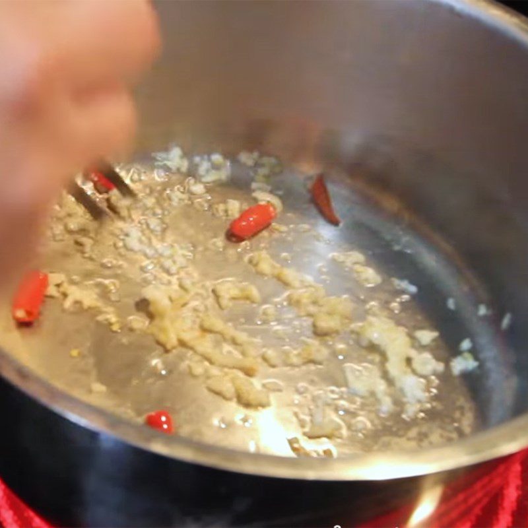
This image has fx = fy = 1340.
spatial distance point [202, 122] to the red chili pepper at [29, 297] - 15 centimeters
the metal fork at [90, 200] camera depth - 61 centimeters
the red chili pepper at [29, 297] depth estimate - 56 centimeters
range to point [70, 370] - 54 centimeters
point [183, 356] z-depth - 55 centimeters
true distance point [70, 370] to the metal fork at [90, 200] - 10 centimeters
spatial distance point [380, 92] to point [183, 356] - 18 centimeters
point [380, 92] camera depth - 65 centimeters
